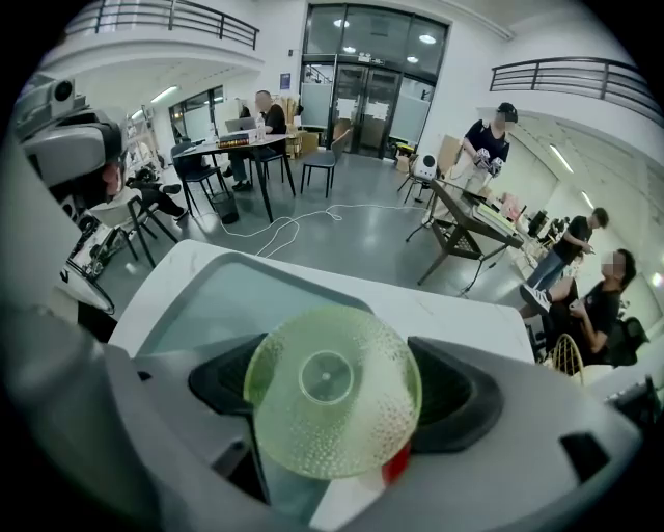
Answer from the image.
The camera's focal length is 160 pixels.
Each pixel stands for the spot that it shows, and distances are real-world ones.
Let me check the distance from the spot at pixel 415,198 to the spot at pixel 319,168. 1.89 m
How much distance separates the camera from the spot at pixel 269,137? 1.17 m
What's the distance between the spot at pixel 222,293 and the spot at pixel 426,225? 2.18 m
